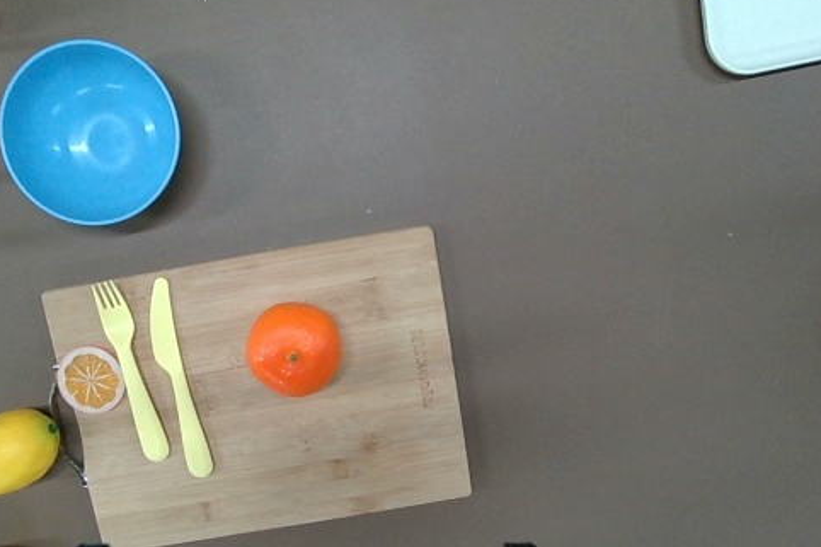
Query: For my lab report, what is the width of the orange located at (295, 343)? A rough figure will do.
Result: 7cm
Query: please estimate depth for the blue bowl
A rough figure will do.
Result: It's about 52cm away.
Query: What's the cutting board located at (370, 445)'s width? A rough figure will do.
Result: I'd put it at 32cm.
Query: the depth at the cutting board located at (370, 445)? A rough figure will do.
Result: Close to 57cm.
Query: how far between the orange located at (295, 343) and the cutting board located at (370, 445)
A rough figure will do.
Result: Roughly 13cm in a straight line.
